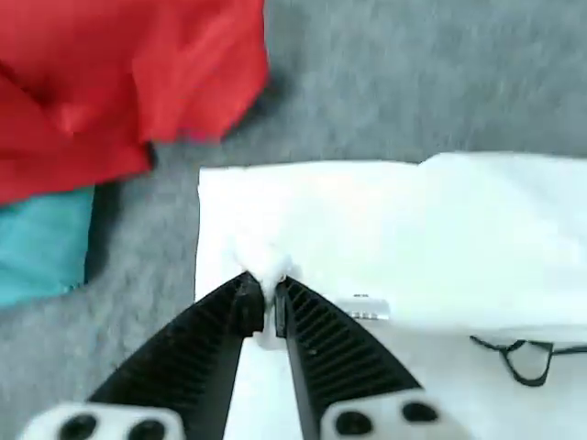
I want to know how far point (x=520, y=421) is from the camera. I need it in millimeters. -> From the lens, point (x=520, y=421) is about 183 millimeters away.
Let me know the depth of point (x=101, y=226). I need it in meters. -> From the viewpoint of this photo, point (x=101, y=226) is 0.189 meters away.
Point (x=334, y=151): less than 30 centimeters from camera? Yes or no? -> Yes
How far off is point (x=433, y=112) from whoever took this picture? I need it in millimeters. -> From where the picture was taken, point (x=433, y=112) is about 196 millimeters away.
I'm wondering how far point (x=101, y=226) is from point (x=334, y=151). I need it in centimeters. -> The actual distance between point (x=334, y=151) and point (x=101, y=226) is close to 11.2 centimeters.
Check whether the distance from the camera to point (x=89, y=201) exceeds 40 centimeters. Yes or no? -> No
